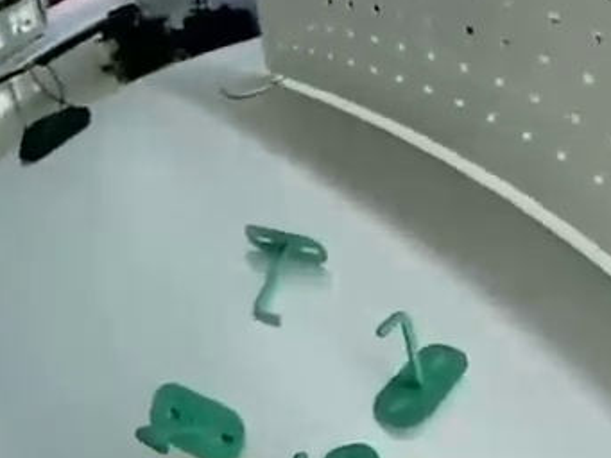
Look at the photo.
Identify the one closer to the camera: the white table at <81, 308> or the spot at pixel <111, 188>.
white table at <81, 308>
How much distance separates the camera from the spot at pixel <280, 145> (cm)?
29.2
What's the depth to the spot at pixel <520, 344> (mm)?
151
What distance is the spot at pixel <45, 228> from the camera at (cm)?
25.3
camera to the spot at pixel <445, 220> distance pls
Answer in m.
0.216
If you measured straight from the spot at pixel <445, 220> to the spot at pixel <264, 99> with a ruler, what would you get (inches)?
9.2
